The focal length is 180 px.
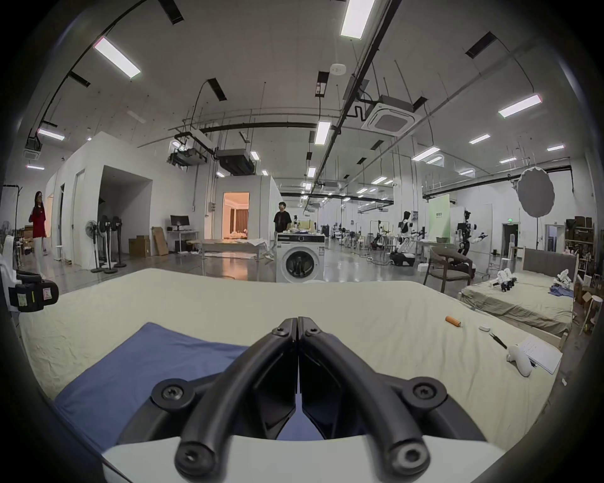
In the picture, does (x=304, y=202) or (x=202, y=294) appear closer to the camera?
(x=202, y=294)

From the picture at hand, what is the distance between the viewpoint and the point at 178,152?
4719mm

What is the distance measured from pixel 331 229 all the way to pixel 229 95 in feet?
23.21

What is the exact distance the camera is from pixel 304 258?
7.506 ft

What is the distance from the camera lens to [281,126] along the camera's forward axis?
13.853 feet

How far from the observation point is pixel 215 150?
5.60 metres

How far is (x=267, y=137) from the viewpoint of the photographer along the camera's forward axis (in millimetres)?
7309

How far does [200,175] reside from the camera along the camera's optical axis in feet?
19.53

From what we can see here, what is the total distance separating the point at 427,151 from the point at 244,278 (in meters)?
5.89

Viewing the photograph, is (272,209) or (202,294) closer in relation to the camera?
(202,294)

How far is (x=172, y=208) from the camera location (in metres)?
5.13

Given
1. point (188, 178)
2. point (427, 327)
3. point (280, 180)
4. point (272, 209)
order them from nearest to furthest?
point (427, 327), point (188, 178), point (272, 209), point (280, 180)

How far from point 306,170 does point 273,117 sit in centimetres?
398.0

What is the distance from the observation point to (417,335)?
18.19 inches

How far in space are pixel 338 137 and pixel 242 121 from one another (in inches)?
165.89

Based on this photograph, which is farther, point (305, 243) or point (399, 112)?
point (399, 112)

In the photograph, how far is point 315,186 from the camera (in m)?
8.23

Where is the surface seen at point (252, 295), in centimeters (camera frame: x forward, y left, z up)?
(84.7, 24.6, -26.6)

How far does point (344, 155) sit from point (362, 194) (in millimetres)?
2316

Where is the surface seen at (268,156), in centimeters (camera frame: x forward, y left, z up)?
(878.3, 181.6, 458.4)

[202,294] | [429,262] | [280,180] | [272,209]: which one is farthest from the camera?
[280,180]

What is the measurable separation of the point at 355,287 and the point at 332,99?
6144mm

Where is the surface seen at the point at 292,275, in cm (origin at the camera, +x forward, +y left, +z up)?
(220.5, 12.5, -42.1)
